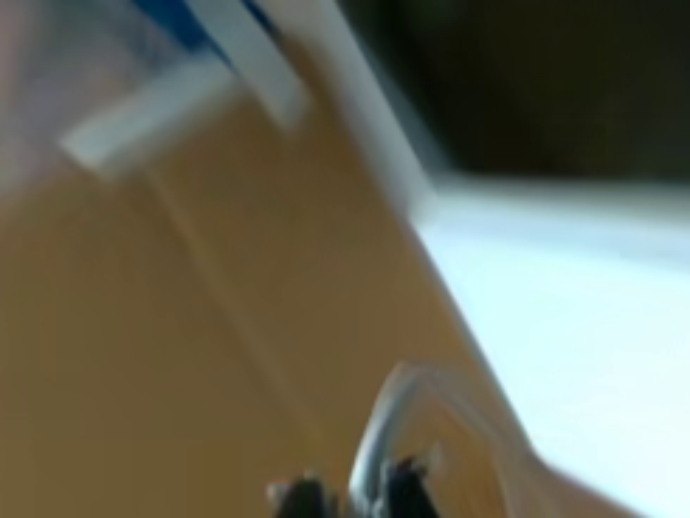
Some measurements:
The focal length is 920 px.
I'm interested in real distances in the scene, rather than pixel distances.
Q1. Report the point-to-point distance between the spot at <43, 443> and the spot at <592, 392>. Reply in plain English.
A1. A straight line from the spot at <43, 443> to the spot at <592, 392> would be 56.2 cm long.

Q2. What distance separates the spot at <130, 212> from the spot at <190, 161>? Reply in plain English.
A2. The actual distance between the spot at <130, 212> and the spot at <190, 161> is close to 8.2 cm.

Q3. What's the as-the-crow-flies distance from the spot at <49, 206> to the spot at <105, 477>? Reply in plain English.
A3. The vector from the spot at <49, 206> to the spot at <105, 477> has a length of 29.2 cm.

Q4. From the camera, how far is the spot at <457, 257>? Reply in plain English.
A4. The photo places the spot at <457, 257> at a depth of 105.5 cm.

